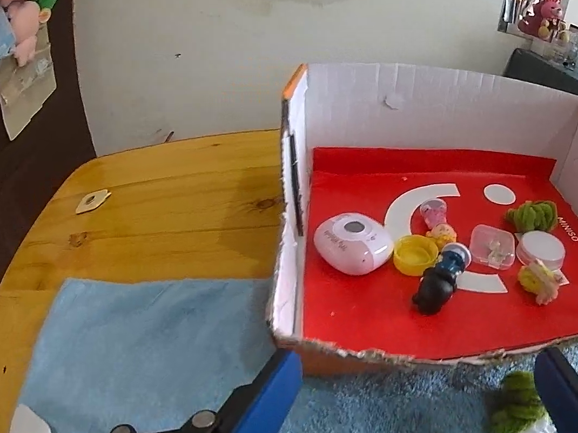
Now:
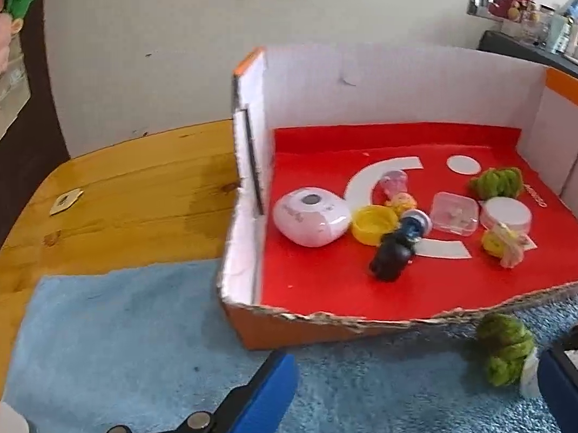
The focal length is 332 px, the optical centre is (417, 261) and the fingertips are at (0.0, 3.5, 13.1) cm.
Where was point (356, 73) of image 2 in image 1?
[398, 97]
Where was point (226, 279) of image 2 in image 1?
[275, 311]
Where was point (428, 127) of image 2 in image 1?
[466, 153]
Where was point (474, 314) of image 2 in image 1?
[513, 356]
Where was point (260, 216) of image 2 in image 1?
[300, 239]
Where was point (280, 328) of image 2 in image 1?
[329, 362]
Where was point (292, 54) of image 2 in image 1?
[335, 75]
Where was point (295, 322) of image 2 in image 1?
[347, 359]
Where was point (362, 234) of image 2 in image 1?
[403, 264]
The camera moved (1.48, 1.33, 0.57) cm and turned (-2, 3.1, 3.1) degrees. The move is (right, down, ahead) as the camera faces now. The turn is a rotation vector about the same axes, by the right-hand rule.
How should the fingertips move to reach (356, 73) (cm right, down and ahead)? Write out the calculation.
Match in image 1: (398, 97)
Lens distortion: too large to triangulate
Estimated depth ≈ 25.3 cm
Right of the camera ≈ -5.3 cm
Down from the camera ≈ -16.4 cm
From the fingertips = (right, down, depth) - fingertips = (-5.3, -16.4, 25.3) - (0.0, 3.5, 13.1) = (-5.3, -19.9, 12.2) cm
Between the fingers? no
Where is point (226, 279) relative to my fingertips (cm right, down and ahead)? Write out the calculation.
Match in image 1: (275, 311)
Lens distortion: too large to triangulate
Estimated depth ≈ 12.7 cm
Right of the camera ≈ -8.3 cm
Down from the camera ≈ 0.8 cm
From the fingertips = (right, down, depth) - fingertips = (-8.3, 0.8, 12.7) - (0.0, 3.5, 13.1) = (-8.3, -2.7, -0.4) cm
Between the fingers? no
